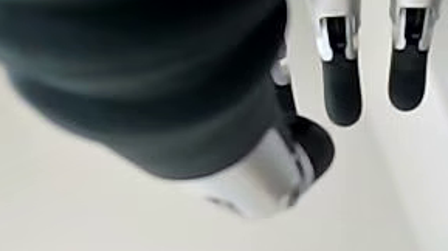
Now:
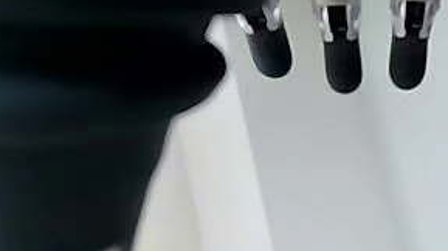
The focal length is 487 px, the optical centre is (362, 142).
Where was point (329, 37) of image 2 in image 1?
moved
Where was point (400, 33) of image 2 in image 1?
moved
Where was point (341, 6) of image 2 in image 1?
on the gripper
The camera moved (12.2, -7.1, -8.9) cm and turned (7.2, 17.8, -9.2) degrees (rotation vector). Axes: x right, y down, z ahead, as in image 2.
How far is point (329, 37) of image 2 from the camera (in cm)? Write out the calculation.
Same point in image 1: it moved, so can't triangulate
Depth by eye: about 16.2 cm
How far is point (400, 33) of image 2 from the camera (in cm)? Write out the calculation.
Same point in image 1: it moved, so can't triangulate
Depth by eye: about 15.9 cm
